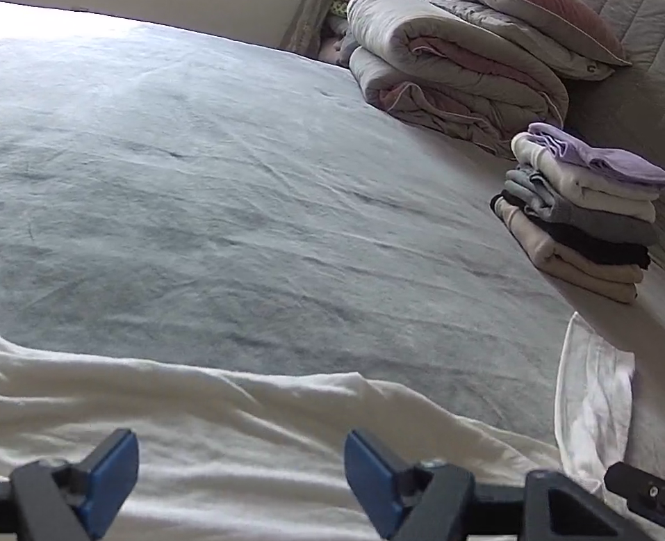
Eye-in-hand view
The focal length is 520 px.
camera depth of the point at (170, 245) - 36.9 centimeters
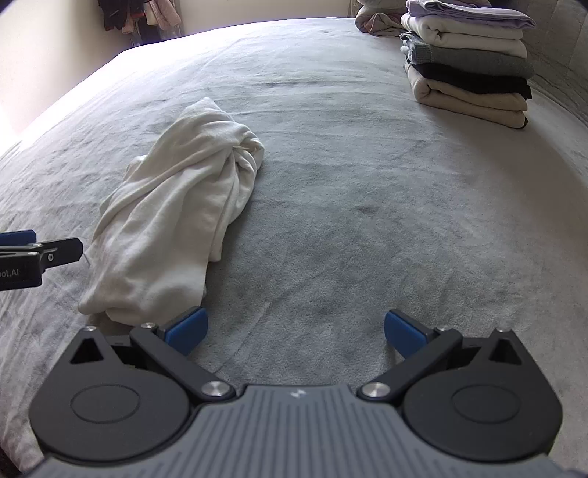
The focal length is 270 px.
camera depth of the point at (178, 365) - 6.5 centimeters
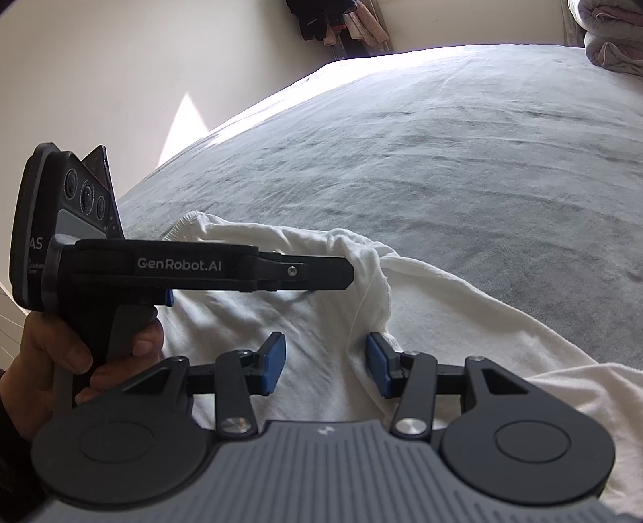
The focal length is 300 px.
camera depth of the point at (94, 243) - 9.3 centimeters
